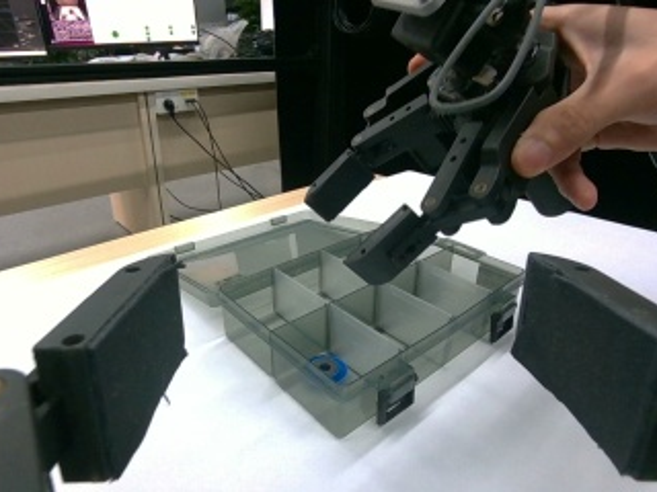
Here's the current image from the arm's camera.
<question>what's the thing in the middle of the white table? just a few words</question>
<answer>clear grey compartment box</answer>
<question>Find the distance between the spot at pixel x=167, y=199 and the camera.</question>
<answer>130.7 cm</answer>
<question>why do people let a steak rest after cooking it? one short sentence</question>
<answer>resting helps the meat hold on to its juices when you cut it.</answer>
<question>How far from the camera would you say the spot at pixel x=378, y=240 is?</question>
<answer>20.1 cm</answer>
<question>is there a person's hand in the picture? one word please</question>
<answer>yes</answer>
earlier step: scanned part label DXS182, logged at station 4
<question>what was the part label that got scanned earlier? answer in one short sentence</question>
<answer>the scanned part label was DXS182.</answer>
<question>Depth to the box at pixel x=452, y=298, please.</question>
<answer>33.9 cm</answer>
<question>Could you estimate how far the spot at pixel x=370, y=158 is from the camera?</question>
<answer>25.9 cm</answer>
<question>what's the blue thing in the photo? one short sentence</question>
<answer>it's a small blue ring-shaped object with a dark center.</answer>
